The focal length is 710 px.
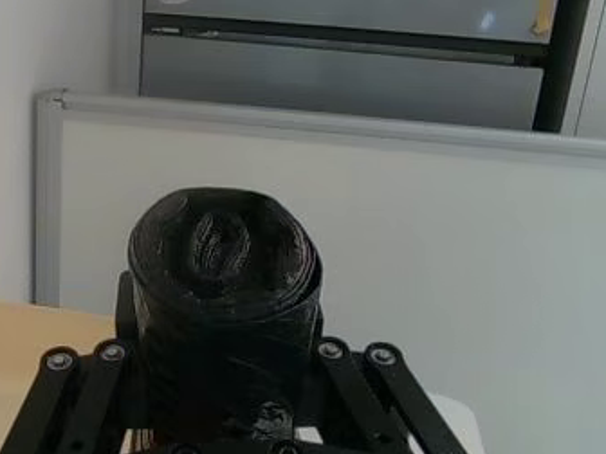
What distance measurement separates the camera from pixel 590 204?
816 millimetres

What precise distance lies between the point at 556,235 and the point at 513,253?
49mm

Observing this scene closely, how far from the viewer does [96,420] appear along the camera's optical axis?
0.14 m

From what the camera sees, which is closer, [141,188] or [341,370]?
[341,370]

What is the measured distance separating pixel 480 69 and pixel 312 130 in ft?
1.66

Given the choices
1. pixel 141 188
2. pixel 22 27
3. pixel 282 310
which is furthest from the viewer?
pixel 141 188

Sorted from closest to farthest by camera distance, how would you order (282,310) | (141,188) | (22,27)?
(282,310)
(22,27)
(141,188)

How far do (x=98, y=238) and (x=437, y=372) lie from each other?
436 millimetres

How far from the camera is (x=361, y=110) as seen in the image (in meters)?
1.22

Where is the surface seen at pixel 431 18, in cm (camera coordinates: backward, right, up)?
(-118.6, 20.7, 33.9)

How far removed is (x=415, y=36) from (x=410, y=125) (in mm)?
440

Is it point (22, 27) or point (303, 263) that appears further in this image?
point (22, 27)

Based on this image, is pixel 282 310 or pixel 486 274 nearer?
pixel 282 310

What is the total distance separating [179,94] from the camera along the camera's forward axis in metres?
1.20

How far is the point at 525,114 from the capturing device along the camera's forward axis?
1223 millimetres

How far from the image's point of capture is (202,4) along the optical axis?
3.804 feet

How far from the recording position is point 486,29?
3.910 feet

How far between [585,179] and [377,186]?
0.22 metres

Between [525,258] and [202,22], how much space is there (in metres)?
0.66

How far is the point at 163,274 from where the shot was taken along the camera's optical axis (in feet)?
0.47

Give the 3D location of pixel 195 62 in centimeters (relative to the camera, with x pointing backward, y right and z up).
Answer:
(-119.2, -18.3, 28.0)

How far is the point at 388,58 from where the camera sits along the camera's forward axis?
1.20m

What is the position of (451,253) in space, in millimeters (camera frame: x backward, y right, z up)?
(-836, 166, -29)
